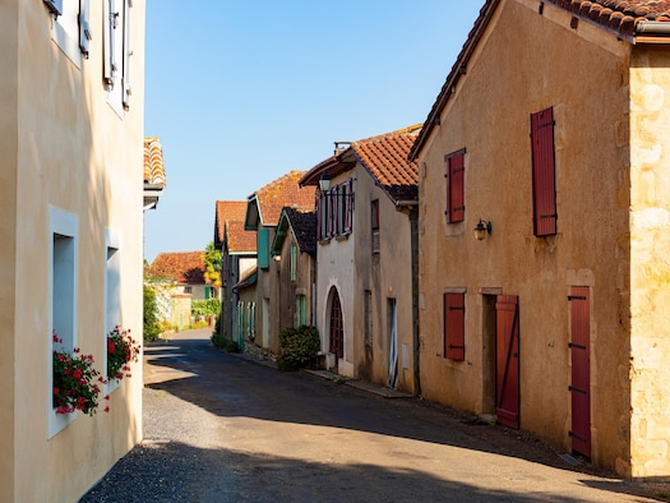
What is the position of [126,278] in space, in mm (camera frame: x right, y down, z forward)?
(-2387, 315, 10807)

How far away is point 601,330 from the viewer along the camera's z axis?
1063 cm

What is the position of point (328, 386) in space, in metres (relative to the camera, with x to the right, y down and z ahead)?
(-0.15, 3.21, 22.54)

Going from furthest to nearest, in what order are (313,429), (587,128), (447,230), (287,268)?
(287,268) → (447,230) → (313,429) → (587,128)

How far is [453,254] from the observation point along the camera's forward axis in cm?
1660

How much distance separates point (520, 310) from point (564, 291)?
66.7 inches

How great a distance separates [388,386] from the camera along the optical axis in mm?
21042

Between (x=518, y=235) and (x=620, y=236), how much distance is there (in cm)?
332

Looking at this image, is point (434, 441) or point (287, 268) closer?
point (434, 441)

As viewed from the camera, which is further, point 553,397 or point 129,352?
point 553,397

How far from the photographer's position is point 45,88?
21.0 feet

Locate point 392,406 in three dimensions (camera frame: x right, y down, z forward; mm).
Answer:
(1052, 2841, 17321)

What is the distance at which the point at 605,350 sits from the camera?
10.5 m

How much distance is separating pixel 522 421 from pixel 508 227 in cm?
280

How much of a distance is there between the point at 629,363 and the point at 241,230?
38.0 m

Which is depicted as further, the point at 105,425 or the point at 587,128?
the point at 587,128

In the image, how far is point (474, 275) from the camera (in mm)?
15489

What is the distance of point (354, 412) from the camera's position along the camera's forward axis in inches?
637

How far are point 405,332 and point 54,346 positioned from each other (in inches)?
512

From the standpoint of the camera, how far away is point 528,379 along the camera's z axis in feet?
43.4

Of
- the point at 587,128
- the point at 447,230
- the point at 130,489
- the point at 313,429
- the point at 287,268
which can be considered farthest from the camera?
the point at 287,268

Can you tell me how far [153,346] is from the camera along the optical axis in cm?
4707

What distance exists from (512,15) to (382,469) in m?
6.95
